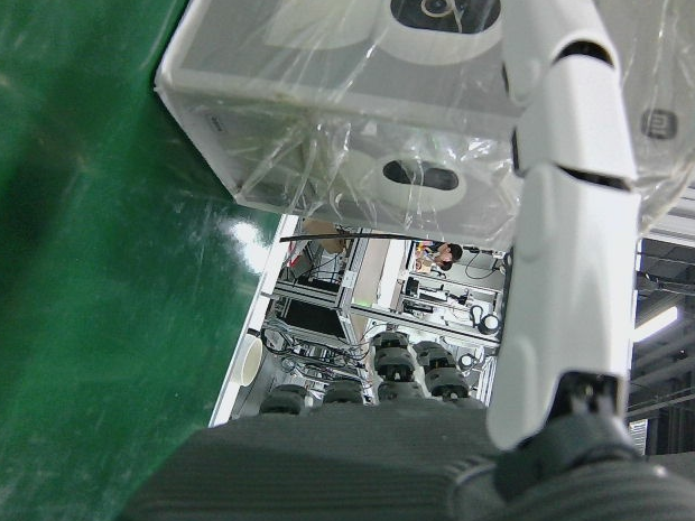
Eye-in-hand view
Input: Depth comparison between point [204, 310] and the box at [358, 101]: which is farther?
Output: Point [204, 310] is more distant.
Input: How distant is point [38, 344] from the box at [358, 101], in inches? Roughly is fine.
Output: Best guess: 4in.
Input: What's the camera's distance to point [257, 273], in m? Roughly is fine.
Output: Approximately 0.31m.
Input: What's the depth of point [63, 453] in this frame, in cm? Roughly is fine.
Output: It's roughly 16cm from the lens.
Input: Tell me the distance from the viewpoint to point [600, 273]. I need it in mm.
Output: Somewhere near 72mm.
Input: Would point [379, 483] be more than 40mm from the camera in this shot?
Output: Yes.
